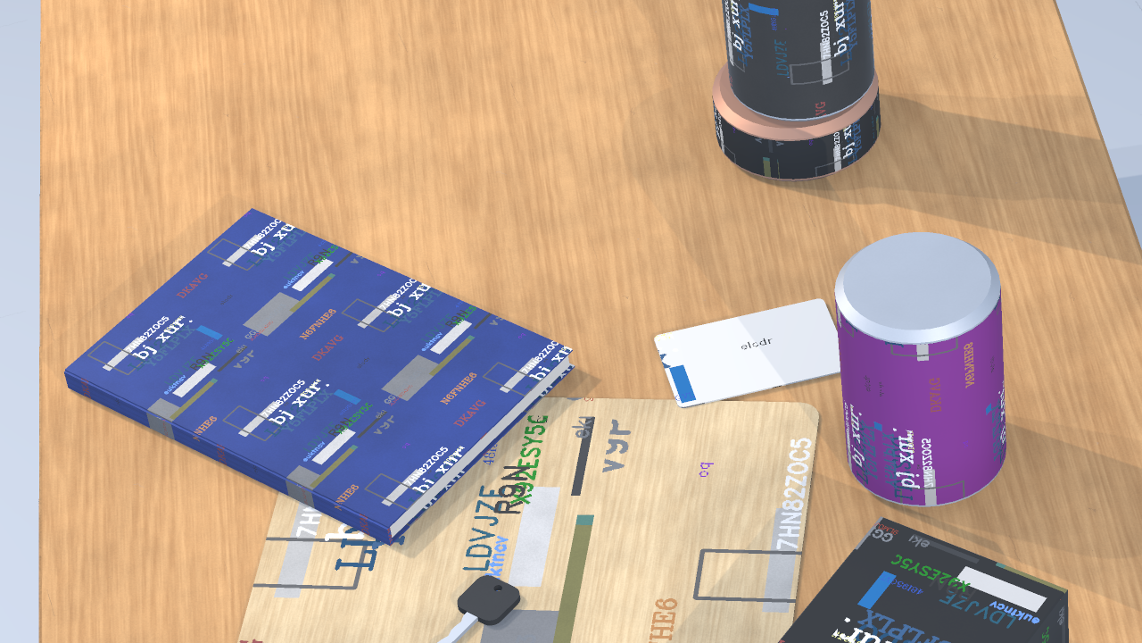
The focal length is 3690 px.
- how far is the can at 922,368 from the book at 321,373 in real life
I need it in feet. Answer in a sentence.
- The 3D distance between the book at 321,373 and the can at 922,368 comes to 1.0 feet.
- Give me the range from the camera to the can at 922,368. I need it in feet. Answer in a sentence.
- Along the camera's viewing axis, the can at 922,368 is 5.4 feet out.
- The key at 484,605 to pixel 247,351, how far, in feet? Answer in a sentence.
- The actual distance between the key at 484,605 and pixel 247,351 is close to 0.7 feet.
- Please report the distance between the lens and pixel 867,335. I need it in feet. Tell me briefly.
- Pixel 867,335 has a depth from the camera of 5.4 feet.
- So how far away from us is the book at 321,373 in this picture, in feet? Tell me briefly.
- The depth of the book at 321,373 is 5.9 feet.
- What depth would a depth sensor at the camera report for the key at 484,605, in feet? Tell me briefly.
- The key at 484,605 sits 5.5 feet from the camera.
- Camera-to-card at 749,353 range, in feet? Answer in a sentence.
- The camera sees the card at 749,353 at a depth of 5.9 feet.
